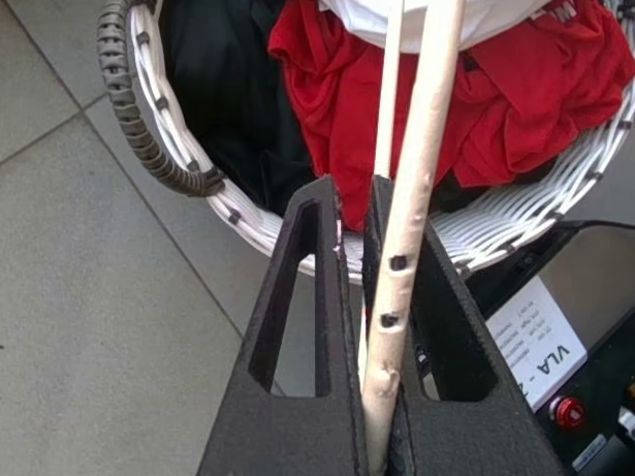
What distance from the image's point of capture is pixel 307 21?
1.341ft

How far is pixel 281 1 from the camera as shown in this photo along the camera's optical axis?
0.414m

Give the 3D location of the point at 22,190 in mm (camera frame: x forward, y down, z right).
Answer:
(659, -47, -295)

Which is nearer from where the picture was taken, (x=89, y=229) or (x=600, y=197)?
(x=89, y=229)

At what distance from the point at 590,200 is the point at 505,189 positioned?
427 mm

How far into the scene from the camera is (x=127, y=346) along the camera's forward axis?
702mm

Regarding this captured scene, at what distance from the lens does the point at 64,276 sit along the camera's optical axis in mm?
677

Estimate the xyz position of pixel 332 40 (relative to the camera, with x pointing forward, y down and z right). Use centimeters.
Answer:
(41.2, -12.1, 0.8)

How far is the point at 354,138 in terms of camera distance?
0.440 m

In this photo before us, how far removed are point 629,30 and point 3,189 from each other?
1.859 feet

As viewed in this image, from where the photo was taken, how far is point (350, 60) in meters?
0.418

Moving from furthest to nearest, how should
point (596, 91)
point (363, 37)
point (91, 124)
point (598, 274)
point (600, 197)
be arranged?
point (600, 197) > point (91, 124) > point (598, 274) > point (596, 91) > point (363, 37)

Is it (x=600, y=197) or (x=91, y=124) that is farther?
(x=600, y=197)

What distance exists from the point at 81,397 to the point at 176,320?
12.3cm

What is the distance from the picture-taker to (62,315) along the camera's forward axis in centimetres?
67.8

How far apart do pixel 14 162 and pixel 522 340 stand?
19.79 inches

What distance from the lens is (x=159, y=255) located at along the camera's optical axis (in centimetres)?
70.8

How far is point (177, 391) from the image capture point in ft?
2.369

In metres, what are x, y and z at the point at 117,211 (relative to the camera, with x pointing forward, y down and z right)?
(0.691, -0.028, -0.209)

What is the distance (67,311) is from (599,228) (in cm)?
51.1

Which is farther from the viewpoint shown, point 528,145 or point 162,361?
point 162,361

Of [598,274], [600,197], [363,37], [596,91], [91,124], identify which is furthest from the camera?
[600,197]

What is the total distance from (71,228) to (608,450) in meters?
0.550
